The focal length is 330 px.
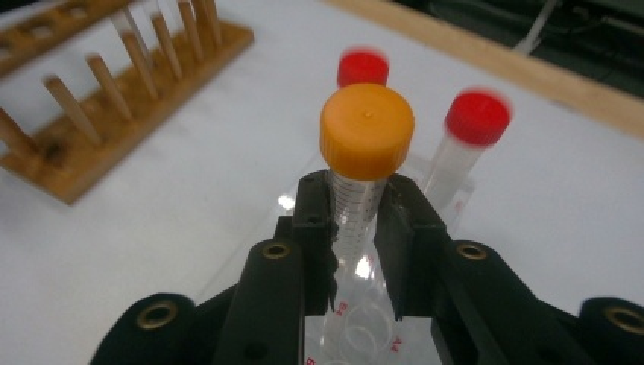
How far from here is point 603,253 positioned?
0.732ft

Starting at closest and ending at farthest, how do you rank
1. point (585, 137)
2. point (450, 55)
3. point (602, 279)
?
1. point (602, 279)
2. point (585, 137)
3. point (450, 55)

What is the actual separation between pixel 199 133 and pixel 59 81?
99 mm

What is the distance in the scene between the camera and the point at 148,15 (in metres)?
0.38

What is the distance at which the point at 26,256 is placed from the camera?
0.694ft

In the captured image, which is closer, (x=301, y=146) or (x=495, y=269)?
(x=495, y=269)

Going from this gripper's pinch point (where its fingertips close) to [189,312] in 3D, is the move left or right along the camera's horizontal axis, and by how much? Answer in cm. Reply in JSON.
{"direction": "left", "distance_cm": 3.2}

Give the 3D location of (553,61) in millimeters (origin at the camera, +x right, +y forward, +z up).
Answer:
(1020, 1438, 529)

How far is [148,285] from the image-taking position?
0.20m

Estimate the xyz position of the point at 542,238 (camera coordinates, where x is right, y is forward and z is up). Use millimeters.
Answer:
(155, 229, -39)

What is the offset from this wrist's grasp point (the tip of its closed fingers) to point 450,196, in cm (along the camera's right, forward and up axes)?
(5.2, 4.2, 0.0)

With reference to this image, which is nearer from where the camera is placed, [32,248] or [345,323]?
[345,323]

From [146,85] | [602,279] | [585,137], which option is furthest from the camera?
[585,137]

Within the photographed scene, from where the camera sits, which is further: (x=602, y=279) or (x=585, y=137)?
(x=585, y=137)

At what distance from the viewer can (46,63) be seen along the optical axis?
32.8cm

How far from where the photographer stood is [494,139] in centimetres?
11.6

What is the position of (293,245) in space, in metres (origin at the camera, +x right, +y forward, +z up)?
(-0.006, 0.073, -0.014)

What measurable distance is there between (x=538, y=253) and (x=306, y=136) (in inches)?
7.56

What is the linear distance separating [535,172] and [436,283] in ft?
0.78

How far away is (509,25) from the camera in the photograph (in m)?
1.61

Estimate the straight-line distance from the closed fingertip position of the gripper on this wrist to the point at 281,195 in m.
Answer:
0.14

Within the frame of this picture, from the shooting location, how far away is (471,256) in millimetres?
70

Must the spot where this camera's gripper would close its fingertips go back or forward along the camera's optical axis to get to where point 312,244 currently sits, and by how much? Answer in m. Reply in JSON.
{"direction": "back", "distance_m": 0.035}

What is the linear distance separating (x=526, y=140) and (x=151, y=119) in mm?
319

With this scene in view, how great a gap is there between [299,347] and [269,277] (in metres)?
0.02

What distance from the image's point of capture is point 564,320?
0.06m

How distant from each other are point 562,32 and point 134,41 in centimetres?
189.6
